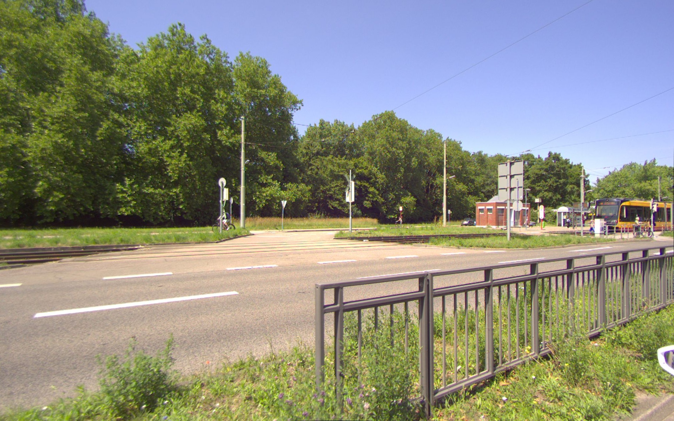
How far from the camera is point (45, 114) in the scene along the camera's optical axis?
29.2 m

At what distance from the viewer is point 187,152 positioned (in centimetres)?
3654

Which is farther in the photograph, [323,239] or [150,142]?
[150,142]

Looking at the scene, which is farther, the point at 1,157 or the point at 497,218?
the point at 497,218

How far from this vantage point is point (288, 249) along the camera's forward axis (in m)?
13.8

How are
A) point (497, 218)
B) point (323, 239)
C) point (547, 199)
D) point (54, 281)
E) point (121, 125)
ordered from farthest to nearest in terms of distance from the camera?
point (547, 199) > point (497, 218) > point (121, 125) > point (323, 239) > point (54, 281)

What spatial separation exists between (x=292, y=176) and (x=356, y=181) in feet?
51.3

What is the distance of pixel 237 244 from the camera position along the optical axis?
1619 centimetres

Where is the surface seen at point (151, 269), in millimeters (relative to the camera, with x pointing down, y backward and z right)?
(1472, -9303, -5070)

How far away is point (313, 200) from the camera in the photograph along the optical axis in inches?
2438

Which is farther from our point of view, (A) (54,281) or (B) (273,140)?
(B) (273,140)

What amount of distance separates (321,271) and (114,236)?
1265 cm

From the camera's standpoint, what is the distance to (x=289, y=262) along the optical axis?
10.7 metres

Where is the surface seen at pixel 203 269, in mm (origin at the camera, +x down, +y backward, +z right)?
(1461, -9204, -3625)

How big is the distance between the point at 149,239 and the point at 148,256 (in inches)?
253

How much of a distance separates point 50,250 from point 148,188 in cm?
2017

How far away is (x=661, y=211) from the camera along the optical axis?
40552 millimetres

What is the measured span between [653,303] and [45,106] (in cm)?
3922

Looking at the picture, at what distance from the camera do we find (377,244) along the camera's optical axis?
1650 cm

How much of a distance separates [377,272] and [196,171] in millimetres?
31236

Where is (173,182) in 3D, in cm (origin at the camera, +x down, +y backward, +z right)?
(-306, -3567, -1712)

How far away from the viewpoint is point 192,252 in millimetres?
12713

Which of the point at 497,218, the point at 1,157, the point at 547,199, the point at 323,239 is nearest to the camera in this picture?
the point at 323,239
